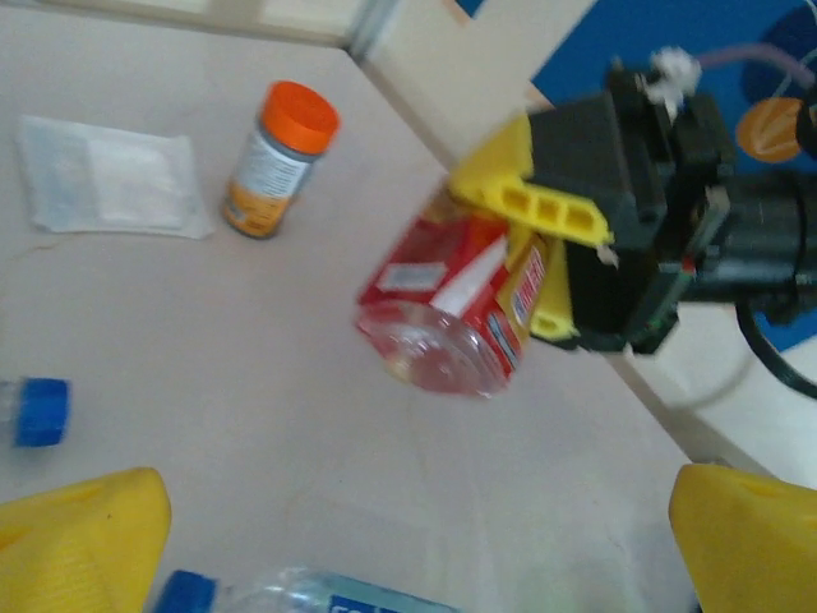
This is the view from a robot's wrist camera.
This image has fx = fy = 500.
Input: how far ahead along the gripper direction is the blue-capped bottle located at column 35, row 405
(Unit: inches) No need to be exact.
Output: Around 4 in forward.
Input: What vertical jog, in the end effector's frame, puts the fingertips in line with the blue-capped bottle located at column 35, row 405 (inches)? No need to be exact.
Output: Move 2 in down.
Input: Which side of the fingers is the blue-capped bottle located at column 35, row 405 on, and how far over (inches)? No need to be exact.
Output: I'd say 6 in to the left.
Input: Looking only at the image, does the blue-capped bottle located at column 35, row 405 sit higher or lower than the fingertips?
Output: In the image, the blue-capped bottle located at column 35, row 405 appears higher than the fingertips.
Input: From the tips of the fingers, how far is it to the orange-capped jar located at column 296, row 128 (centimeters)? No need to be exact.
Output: That's about 28 cm.
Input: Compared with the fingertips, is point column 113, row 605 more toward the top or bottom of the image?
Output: Point column 113, row 605 is closer to the bottom edge than the fingertips.
